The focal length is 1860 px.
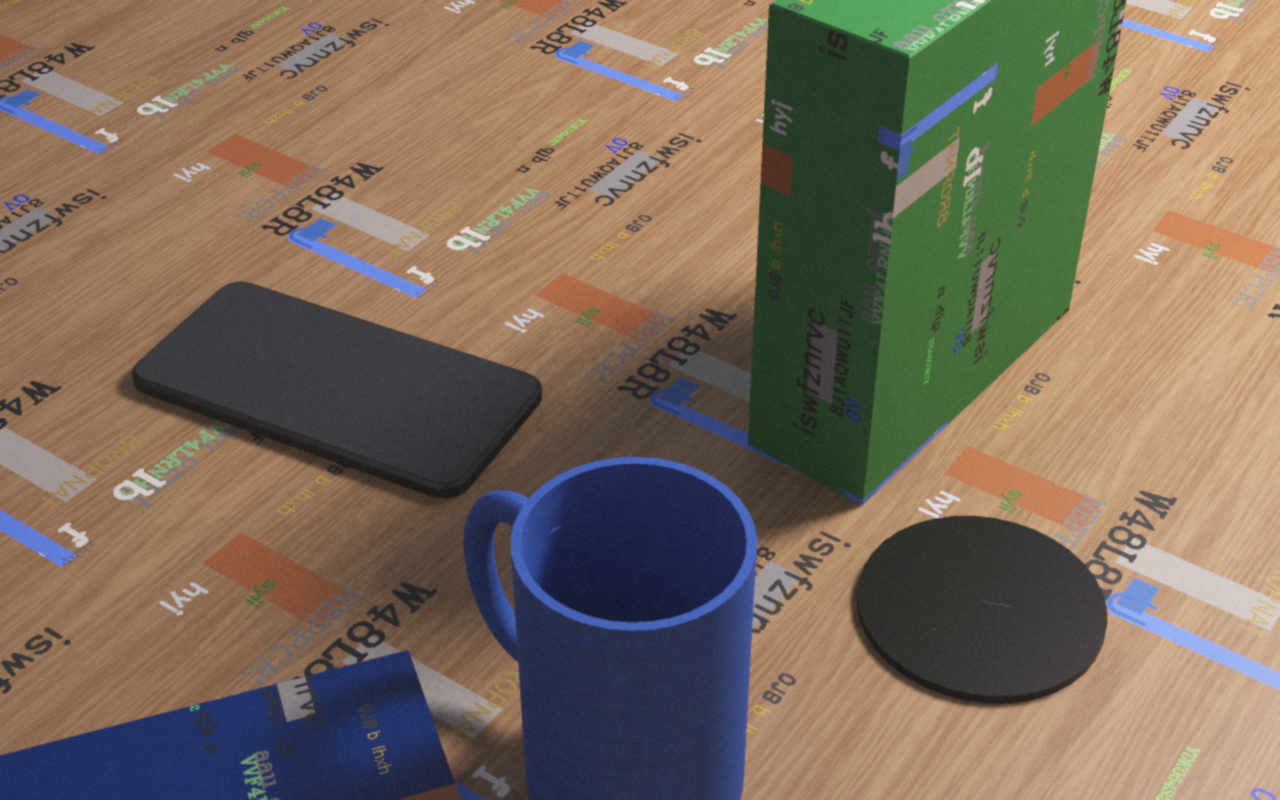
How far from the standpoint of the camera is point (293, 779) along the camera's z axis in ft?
1.957

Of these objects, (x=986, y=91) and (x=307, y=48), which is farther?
(x=307, y=48)

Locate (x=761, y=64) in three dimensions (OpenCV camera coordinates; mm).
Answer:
(63, -174, 965)

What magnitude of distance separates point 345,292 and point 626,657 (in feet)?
1.113

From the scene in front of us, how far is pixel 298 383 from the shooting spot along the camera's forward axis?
29.71 inches

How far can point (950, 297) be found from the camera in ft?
2.274

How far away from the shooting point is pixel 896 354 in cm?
67.6

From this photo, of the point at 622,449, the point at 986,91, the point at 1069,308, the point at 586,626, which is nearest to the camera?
the point at 586,626

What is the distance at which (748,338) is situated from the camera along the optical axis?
790 mm

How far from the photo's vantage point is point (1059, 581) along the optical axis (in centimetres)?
67.5

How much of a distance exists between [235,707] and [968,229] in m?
0.309

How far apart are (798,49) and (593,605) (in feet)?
0.639

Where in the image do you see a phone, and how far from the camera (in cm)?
(341, 388), 75.2 cm

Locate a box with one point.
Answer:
[914, 214]

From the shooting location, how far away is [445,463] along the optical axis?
0.718 metres

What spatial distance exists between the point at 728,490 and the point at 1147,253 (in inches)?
13.99

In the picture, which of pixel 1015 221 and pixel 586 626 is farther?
pixel 1015 221

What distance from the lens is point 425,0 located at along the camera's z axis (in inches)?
40.08

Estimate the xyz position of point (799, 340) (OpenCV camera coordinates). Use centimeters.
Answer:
(5.9, -2.2, 68.6)
